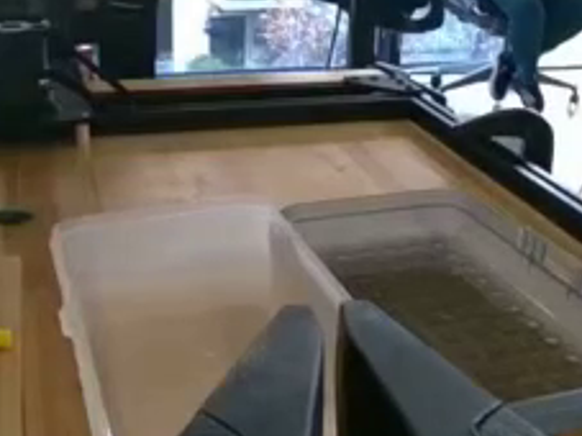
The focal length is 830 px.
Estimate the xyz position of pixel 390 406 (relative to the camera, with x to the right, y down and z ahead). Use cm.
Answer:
(0.9, 1.7, 7.5)

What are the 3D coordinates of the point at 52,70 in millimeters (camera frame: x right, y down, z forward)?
(-213, -131, 725)

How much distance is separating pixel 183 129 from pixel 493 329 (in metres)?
0.381

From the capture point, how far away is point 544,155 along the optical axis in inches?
27.71

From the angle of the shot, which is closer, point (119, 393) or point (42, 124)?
point (119, 393)

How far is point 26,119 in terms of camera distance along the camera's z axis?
688 millimetres

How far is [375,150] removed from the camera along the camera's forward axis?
0.717m

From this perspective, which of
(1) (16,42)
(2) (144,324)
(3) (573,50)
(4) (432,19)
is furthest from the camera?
(3) (573,50)

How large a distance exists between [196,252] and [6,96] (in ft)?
0.944

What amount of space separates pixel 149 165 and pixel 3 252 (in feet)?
0.582

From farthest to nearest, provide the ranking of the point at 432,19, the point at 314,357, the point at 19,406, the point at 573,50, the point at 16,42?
the point at 573,50
the point at 432,19
the point at 16,42
the point at 19,406
the point at 314,357

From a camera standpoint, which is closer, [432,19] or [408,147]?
[408,147]

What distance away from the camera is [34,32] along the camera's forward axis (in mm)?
672

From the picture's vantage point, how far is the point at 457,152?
719 millimetres

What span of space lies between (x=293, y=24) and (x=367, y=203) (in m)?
2.936

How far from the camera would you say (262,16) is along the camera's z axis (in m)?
3.327

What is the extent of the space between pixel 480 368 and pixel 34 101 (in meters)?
0.450

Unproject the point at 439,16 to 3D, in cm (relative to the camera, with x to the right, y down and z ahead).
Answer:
(58.8, -80.6, 334.5)

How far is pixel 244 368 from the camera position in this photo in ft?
0.277

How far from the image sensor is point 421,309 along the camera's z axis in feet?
1.521

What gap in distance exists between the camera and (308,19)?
3.379m

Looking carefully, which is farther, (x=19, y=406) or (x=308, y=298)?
(x=308, y=298)

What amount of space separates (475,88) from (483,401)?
12.775 feet
